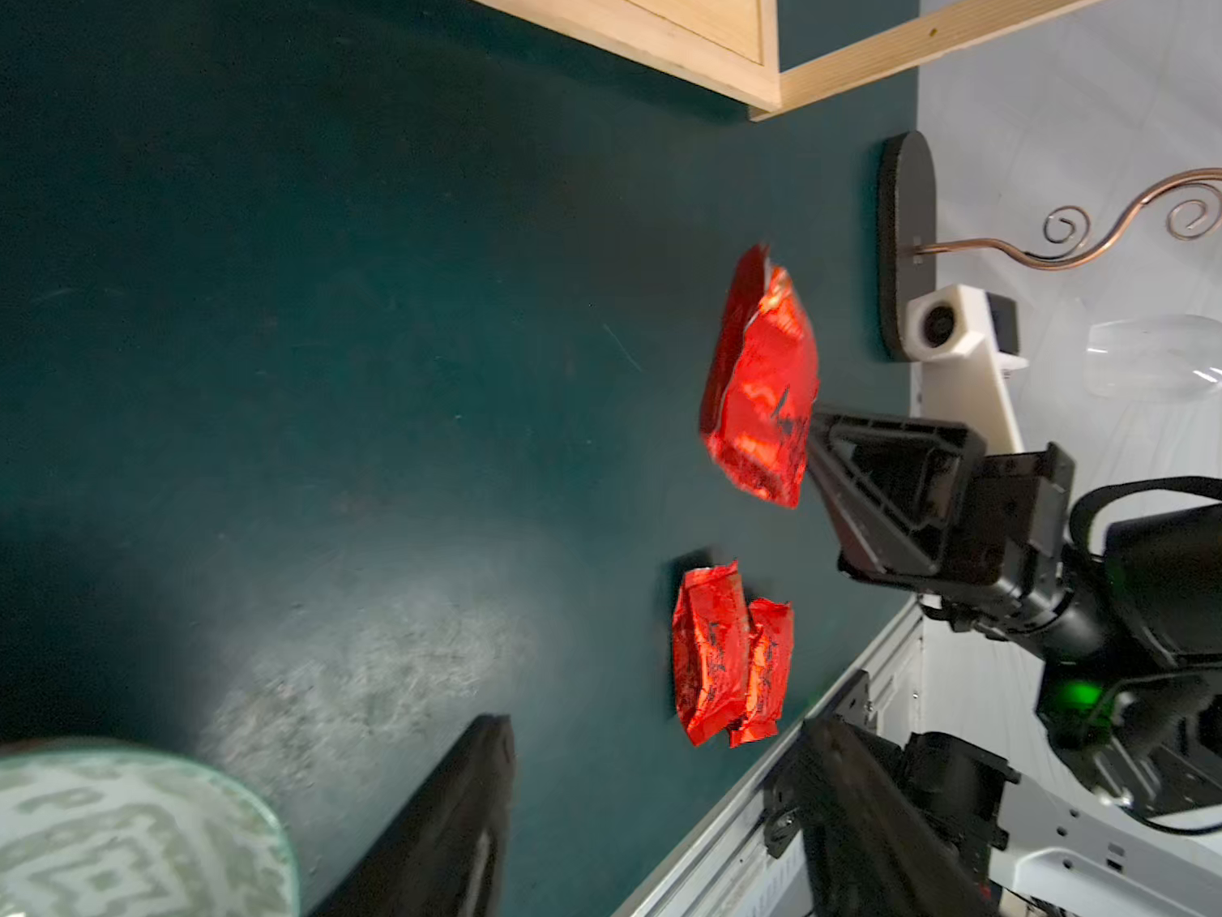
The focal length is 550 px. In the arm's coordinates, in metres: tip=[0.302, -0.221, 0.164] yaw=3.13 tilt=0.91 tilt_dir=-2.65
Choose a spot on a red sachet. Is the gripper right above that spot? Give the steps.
Red sachet: at (761, 388)
Going straight down, the gripper lands at: (341, 572)
Error right in the picture ≈ 0.103 m
Error up in the picture ≈ 0.061 m
Picture right, in the arm's axes = (cos(yaw), sin(yaw)) = (cos(3.13), sin(3.13)) = (-1.000, 0.012)
Picture up, in the arm's axes = (-sin(yaw), cos(yaw)) = (-0.012, -1.000)
Move = error right · picture right + error up · picture up = 0.103 · (-1.000, 0.012) + 0.061 · (-0.012, -1.000) = (-0.104, -0.060) m
Goal = tip + move = (0.302, -0.221) + (-0.104, -0.060) = (0.198, -0.281) m
Length of the move = √((-0.104)² + (-0.060)²) = 0.120 m
Lined up (within 0.02 m)? 0.120 ≥ 0.02, so no
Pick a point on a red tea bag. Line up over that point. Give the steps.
Red tea bag: at (766, 614)
Going straight down, the gripper lands at: (341, 572)
Error right in the picture ≈ 0.265 m
Error up in the picture ≈ -0.086 m
Picture right, in the arm's axes = (cos(yaw), sin(yaw)) = (cos(3.13), sin(3.13)) = (-1.000, 0.012)
Picture up, in the arm's axes = (-sin(yaw), cos(yaw)) = (-0.012, -1.000)
Move = error right · picture right + error up · picture up = 0.265 · (-1.000, 0.012) + (-0.086) · (-0.012, -1.000) = (-0.264, 0.089) m
Goal = tip + move = (0.302, -0.221) + (-0.264, 0.089) = (0.038, -0.132) m
Length of the move = √((-0.264)² + 0.089²) = 0.279 m
Lined up before moving (within 0.02 m)? 0.279 ≥ 0.02, so no
